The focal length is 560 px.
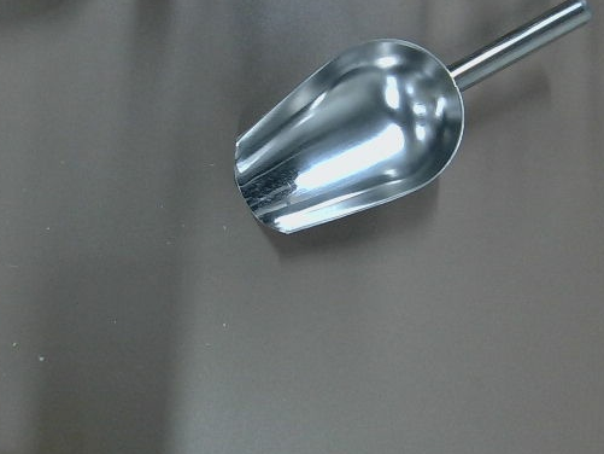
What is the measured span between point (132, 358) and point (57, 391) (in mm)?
51

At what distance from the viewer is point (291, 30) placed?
38.0 cm

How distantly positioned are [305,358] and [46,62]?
26.2cm

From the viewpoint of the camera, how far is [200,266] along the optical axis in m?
0.363

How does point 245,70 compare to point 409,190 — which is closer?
point 409,190

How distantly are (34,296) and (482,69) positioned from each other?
12.47 inches

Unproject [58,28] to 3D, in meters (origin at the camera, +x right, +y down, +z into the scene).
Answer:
(-0.165, -0.134, 0.365)

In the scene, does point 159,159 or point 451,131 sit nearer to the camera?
point 451,131

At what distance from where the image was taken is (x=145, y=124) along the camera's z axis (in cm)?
36.6

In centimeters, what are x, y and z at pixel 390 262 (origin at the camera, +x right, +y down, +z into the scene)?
(5.8, 2.3, 37.5)

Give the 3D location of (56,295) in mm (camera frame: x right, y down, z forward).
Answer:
(-158, 44, 353)

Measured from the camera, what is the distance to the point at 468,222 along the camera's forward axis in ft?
1.251

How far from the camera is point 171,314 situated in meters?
0.359

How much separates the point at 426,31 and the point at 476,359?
224mm

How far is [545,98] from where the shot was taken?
39.3cm

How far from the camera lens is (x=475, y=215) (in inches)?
15.05

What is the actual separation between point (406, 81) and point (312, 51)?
72mm

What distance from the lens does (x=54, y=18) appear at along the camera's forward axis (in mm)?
365

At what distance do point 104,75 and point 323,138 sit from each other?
0.154 meters

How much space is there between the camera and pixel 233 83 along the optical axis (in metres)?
0.374
